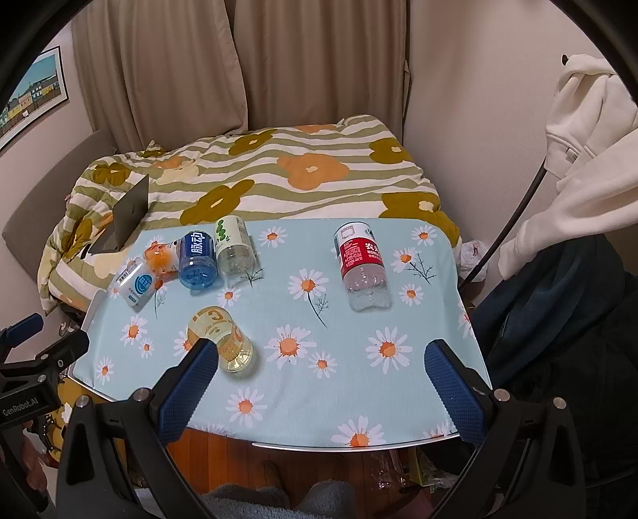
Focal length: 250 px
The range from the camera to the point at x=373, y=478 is 69.8 centimeters.
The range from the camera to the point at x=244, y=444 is 80.7 centimeters.
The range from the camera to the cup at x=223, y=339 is 24.4 centimeters.
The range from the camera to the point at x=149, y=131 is 124.7 centimeters.
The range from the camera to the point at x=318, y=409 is 26.7 centimeters.
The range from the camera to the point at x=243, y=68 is 99.0 centimeters.
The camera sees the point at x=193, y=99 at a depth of 109.1 centimeters.
